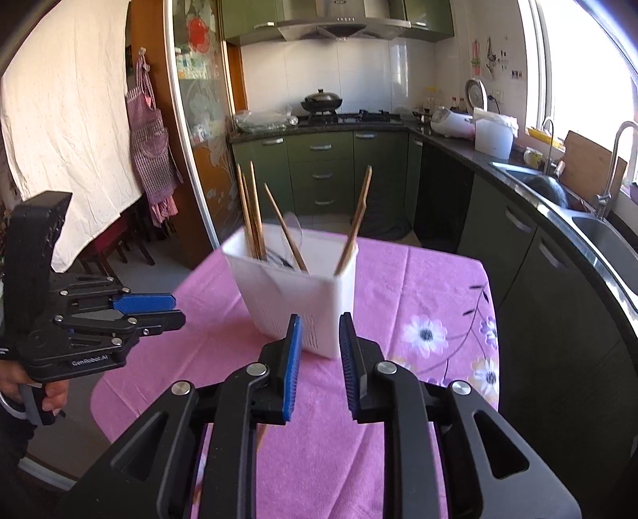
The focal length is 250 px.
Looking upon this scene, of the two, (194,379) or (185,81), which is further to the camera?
(185,81)

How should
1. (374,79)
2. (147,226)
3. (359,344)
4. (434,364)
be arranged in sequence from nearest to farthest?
(359,344)
(434,364)
(374,79)
(147,226)

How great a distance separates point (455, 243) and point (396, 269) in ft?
2.65

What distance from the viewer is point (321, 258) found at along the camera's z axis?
273 millimetres

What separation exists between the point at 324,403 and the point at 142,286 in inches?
75.40

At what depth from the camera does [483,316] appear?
1.096 feet

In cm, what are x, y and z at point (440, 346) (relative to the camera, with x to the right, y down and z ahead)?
(17.8, 12.0, 31.1)

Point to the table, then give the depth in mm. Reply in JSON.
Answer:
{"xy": [446, 288], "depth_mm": 397}

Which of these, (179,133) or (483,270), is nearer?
(483,270)

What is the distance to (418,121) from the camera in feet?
5.43

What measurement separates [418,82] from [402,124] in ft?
2.25

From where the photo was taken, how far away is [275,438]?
0.768 feet

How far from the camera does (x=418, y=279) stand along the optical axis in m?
0.42

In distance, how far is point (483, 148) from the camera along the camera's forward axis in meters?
0.90

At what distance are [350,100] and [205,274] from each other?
2.02 meters

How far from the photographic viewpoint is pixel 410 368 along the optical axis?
0.29 m

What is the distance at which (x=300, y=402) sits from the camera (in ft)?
0.89

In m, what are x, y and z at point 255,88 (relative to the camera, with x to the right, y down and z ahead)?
(-0.549, -1.546, 1.727)
